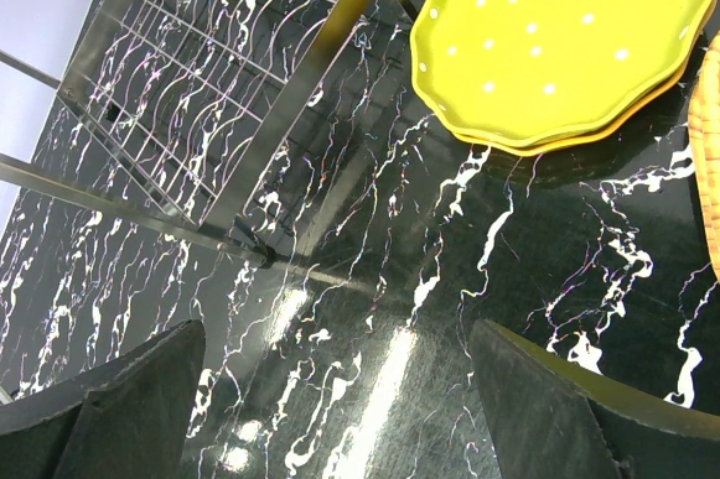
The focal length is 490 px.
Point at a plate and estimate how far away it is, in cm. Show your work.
Position in the image: (531, 55)
Endpoints: (413, 56), (685, 56)
Span in the image = 685 - 413 = 272 px
Real span ≈ 18.1 cm
Depth = focal length · real span / span in the image = 490 · 18.1 / 272 = 32.6 cm
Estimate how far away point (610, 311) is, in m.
0.314
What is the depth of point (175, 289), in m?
0.539
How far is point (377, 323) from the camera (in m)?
0.401
